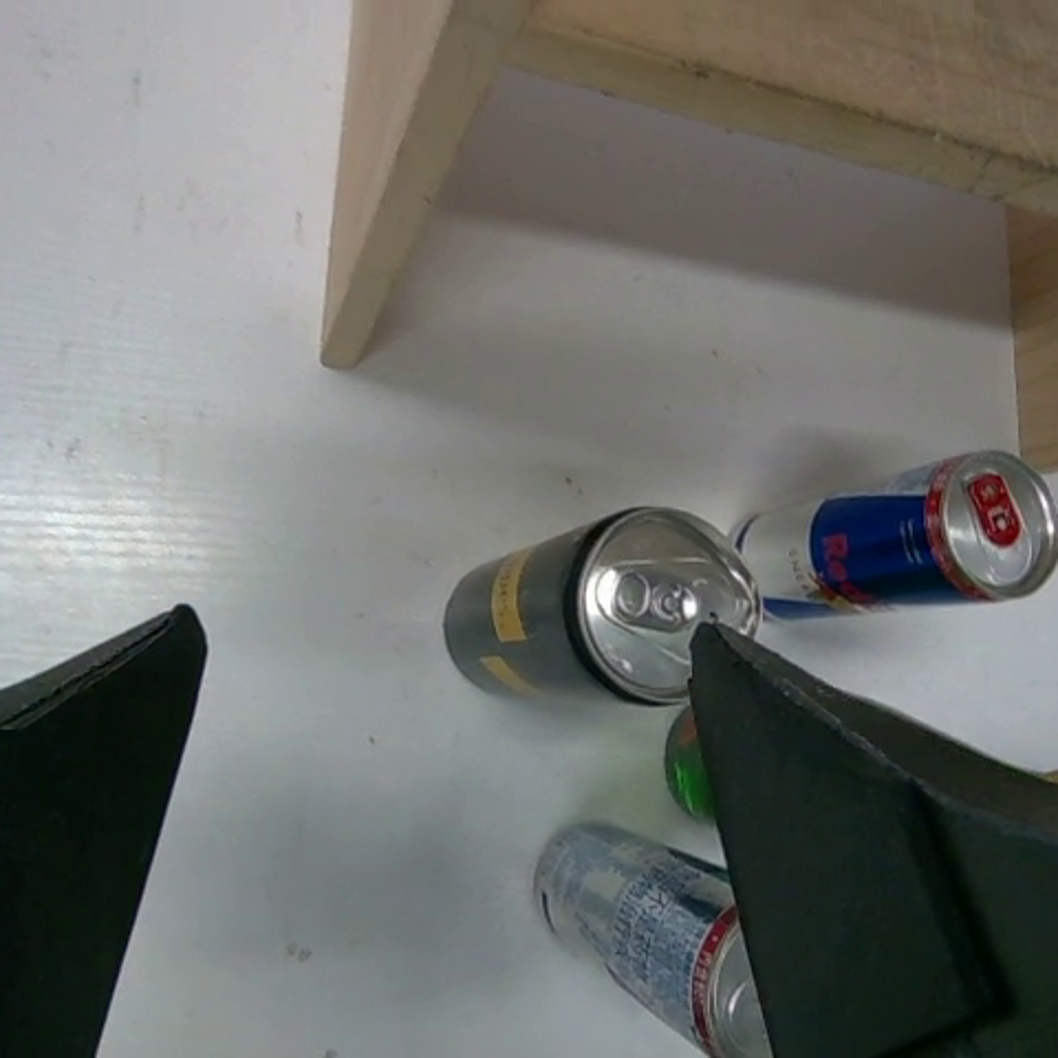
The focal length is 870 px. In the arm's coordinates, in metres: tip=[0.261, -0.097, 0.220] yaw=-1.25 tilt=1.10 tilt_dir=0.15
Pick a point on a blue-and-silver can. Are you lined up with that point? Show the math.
Blue-and-silver can: pixel (635, 904)
Going straight down, the gripper lands at: (298, 672)
Gap right in the picture ≈ 0.105 m
Gap up in the picture ≈ -0.077 m
Picture right, in the arm's axes = (cos(yaw), sin(yaw)) = (cos(-1.25), sin(-1.25)) = (0.315, -0.949)
Picture up, in the arm's axes = (-sin(yaw), cos(yaw)) = (0.949, 0.315)
Move = gap right · picture right + gap up · picture up = 0.105 · (0.315, -0.949) + (-0.077) · (0.949, 0.315) = (-0.040, -0.124) m
Target = tip + move = (0.261, -0.097) + (-0.040, -0.124) = (0.221, -0.221) m
Distance to move = √((-0.040)² + (-0.124)²) = 0.130 m
Lined up (within 0.02 m)? 0.130 ≥ 0.02, so no
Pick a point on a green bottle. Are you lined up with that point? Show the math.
Green bottle: pixel (688, 783)
Going straight down, the gripper lands at: (298, 672)
Gap right in the picture ≈ 0.164 m
Gap up in the picture ≈ -0.044 m
Picture right, in the arm's axes = (cos(yaw), sin(yaw)) = (cos(-1.25), sin(-1.25)) = (0.315, -0.949)
Picture up, in the arm's axes = (-sin(yaw), cos(yaw)) = (0.949, 0.315)
Move = gap right · picture right + gap up · picture up = 0.164 · (0.315, -0.949) + (-0.044) · (0.949, 0.315) = (0.010, -0.169) m
Target = tip + move = (0.261, -0.097) + (0.010, -0.169) = (0.271, -0.266) m
Distance to move = √(0.010² + (-0.169)²) = 0.169 m
Lined up (within 0.02 m)? 0.169 ≥ 0.02, so no
